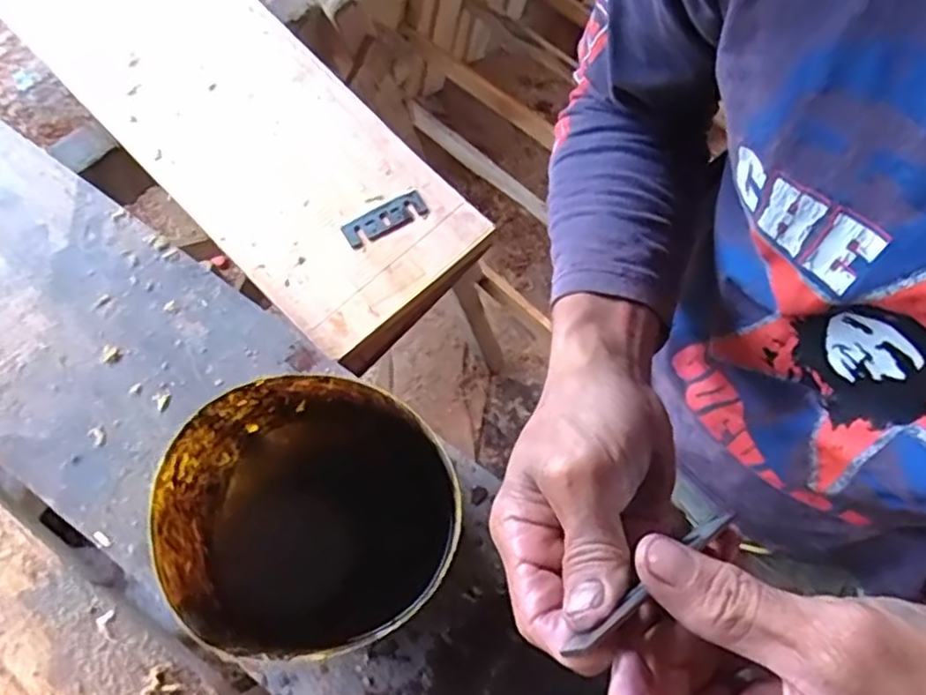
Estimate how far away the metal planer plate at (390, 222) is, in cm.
63.7
